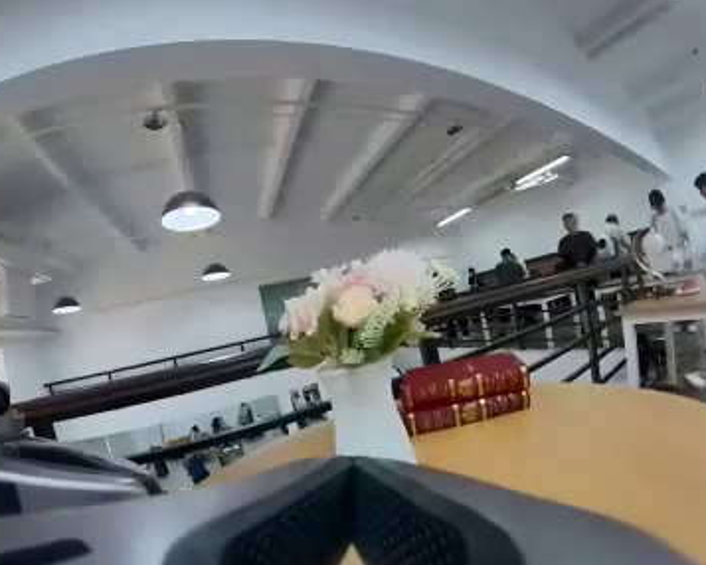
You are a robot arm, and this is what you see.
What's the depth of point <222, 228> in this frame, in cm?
It's 570.2 cm away.
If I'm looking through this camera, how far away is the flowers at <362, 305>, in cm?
The depth is 22.7 cm.
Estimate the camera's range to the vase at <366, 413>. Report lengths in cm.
Estimated at 24.4 cm.
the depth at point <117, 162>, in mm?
Roughly 2902 mm from the viewpoint.
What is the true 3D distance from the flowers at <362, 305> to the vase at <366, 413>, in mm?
Straight line: 99 mm.
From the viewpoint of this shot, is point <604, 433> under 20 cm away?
no
